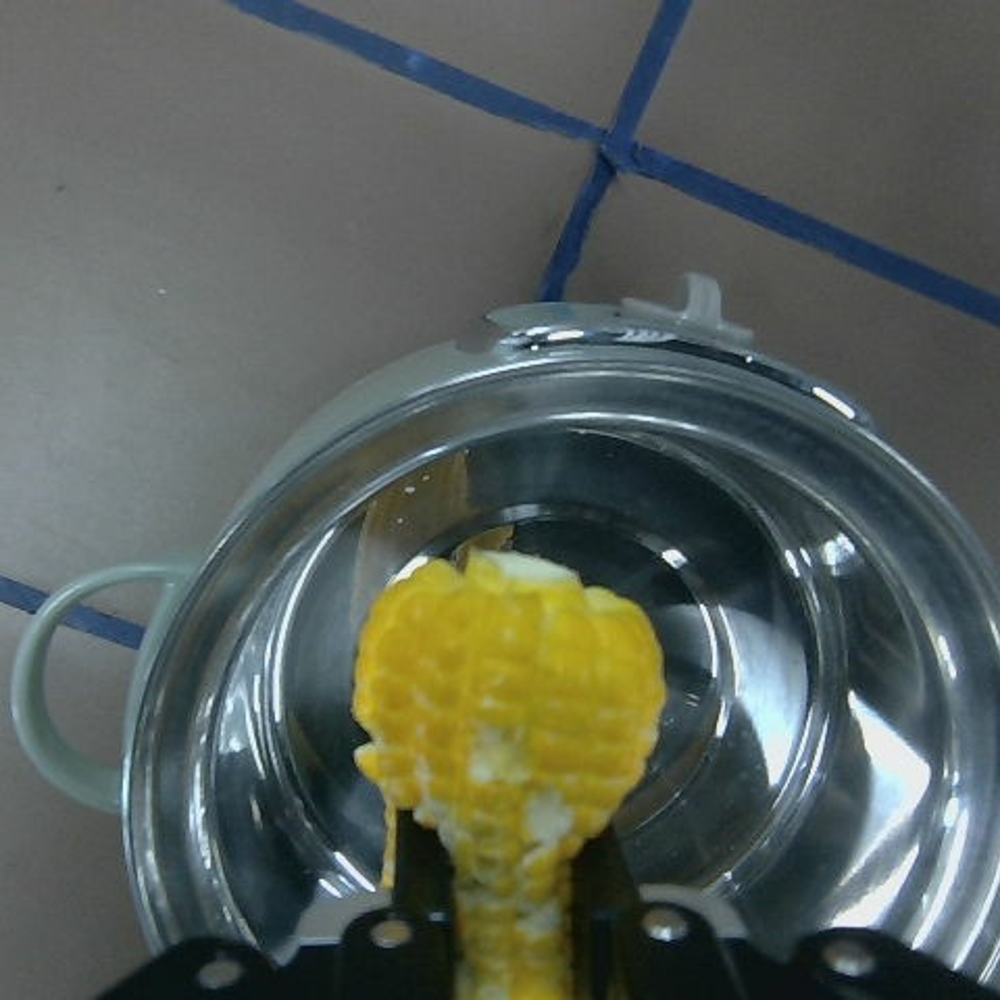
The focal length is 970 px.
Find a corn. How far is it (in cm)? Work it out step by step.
Position in the image: (511, 692)
Edges: (369, 735), (610, 816)
Span in the image = sqrt((610 - 369)^2 + (816 - 735)^2) = 254 px
Actual span ≈ 3.6 cm
Distance = focal length * actual span / span in the image = 970 * 3.6 / 254 = 13.7 cm
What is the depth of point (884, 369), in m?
0.368
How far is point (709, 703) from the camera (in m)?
0.344
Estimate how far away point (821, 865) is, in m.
0.311
